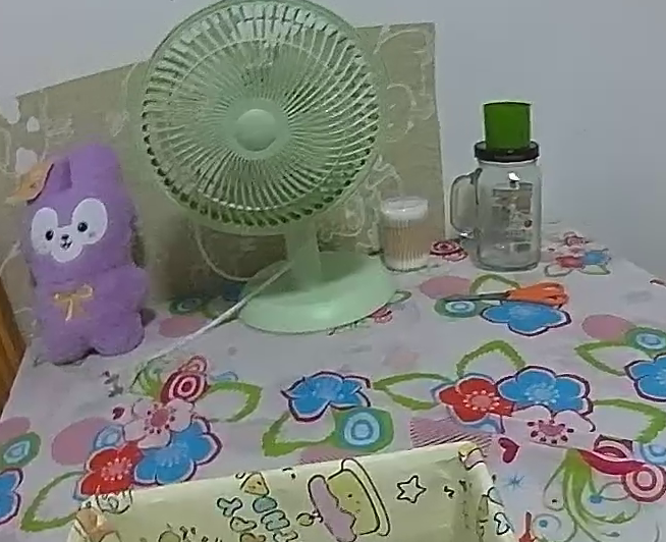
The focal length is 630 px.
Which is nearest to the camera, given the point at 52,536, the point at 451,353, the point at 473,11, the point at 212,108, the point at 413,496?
the point at 413,496

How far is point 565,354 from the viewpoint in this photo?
510mm

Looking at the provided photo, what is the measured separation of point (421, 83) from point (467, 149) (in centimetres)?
10.7

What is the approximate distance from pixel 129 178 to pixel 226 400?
312mm

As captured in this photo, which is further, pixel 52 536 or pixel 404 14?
pixel 404 14

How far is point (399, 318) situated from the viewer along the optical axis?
2.016 ft

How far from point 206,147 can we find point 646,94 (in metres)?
0.641

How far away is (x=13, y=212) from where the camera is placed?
66.7cm

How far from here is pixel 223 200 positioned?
534 mm

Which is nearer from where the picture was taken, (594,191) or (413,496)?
(413,496)

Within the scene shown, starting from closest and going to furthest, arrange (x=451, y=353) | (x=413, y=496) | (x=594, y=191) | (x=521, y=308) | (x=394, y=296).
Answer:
(x=413, y=496), (x=451, y=353), (x=521, y=308), (x=394, y=296), (x=594, y=191)

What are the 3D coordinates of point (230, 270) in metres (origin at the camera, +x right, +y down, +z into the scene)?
(-0.125, -0.003, 0.758)

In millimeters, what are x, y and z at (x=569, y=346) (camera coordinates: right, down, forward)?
(206, 63, 517)

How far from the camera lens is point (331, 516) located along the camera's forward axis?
27.7 centimetres

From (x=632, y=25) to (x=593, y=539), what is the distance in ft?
2.386

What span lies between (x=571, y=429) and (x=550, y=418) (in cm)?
2.4

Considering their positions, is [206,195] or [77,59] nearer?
[206,195]

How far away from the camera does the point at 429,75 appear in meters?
0.736

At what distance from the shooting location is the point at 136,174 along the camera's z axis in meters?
0.691

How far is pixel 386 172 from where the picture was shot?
76.6 centimetres

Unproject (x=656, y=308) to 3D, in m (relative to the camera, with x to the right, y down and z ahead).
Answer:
(0.319, 0.029, 0.564)

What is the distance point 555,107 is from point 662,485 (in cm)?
57.6

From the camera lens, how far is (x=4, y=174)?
65.2 centimetres
